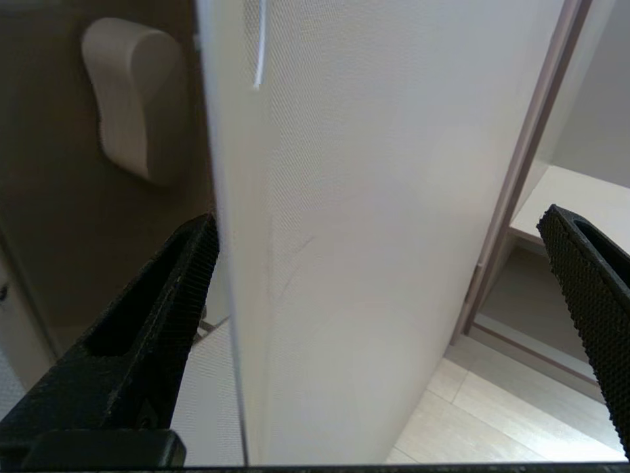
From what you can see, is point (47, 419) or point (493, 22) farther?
point (493, 22)

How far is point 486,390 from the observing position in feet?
3.732

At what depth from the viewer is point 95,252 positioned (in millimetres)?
128

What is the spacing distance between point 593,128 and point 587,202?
234 millimetres

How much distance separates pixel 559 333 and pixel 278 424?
3.980 ft

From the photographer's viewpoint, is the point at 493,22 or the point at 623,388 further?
the point at 493,22

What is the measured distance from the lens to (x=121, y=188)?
0.412 ft

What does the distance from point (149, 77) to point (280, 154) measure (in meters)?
0.107

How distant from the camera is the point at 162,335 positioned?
8.4 cm

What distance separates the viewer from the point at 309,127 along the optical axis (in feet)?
0.727

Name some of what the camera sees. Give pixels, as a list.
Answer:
- sign [231,163]

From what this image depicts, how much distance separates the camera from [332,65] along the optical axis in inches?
8.58

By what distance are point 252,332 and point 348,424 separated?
0.366 meters

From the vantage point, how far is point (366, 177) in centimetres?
30.6

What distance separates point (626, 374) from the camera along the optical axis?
7.9 centimetres

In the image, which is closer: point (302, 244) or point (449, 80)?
point (302, 244)

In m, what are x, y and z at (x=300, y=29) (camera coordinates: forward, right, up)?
(0.187, -0.006, 0.090)

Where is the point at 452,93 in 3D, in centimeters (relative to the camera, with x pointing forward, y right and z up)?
(40.0, 13.1, 13.6)
